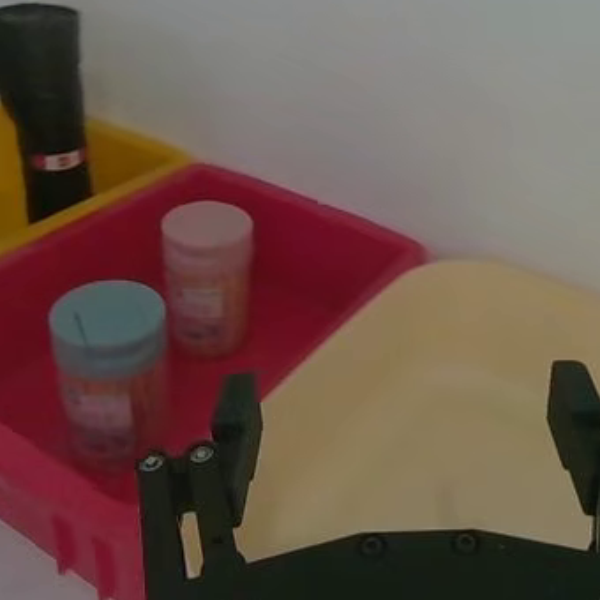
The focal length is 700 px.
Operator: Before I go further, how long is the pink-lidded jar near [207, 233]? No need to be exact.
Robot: roughly 9cm
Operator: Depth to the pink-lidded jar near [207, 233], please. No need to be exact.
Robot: roughly 37cm
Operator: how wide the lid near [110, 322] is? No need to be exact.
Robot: roughly 5cm
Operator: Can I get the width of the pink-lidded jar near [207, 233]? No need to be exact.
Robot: roughly 4cm
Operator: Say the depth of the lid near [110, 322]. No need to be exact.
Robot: roughly 30cm
